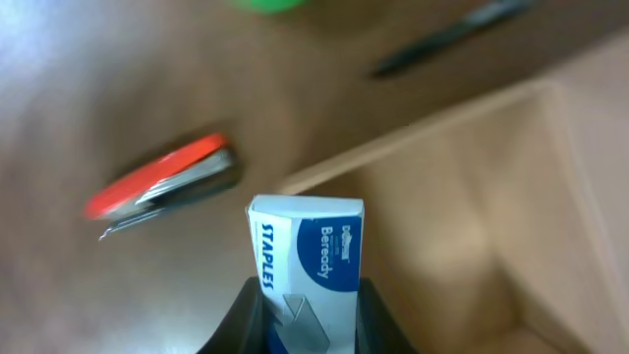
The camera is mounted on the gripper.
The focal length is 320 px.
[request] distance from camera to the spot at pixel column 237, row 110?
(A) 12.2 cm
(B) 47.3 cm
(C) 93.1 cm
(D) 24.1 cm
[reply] (D)
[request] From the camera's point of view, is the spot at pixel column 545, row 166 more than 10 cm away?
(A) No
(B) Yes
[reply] (B)
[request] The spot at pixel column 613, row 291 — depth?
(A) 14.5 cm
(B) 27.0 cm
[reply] (B)
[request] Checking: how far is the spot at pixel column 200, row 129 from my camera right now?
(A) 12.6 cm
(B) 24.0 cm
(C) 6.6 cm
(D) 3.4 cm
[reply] (B)
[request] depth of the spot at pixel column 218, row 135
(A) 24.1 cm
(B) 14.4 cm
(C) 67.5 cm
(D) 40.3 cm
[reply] (A)
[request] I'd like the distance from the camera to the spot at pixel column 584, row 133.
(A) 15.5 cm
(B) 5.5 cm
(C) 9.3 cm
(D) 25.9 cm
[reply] (D)
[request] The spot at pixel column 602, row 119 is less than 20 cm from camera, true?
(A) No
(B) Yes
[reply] (A)
